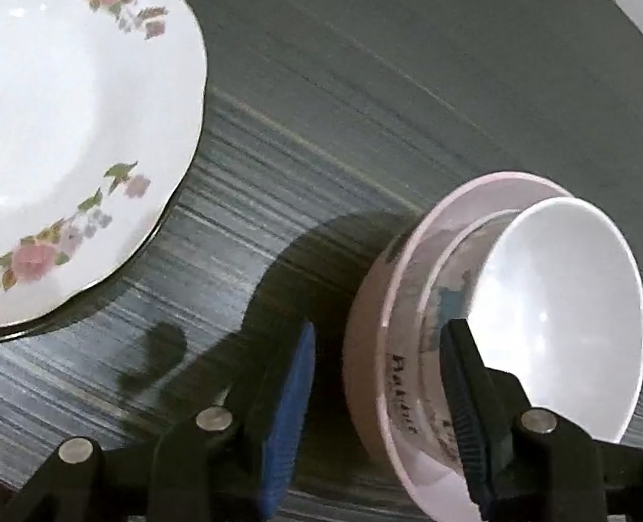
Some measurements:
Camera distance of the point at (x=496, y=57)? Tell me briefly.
The point at (x=496, y=57) is at a depth of 11.8 inches.
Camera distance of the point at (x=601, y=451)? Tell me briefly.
The point at (x=601, y=451) is at a depth of 2.8 inches.
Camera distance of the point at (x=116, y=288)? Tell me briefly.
The point at (x=116, y=288) is at a depth of 7.4 inches.
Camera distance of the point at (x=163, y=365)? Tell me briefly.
The point at (x=163, y=365) is at a depth of 7.6 inches.
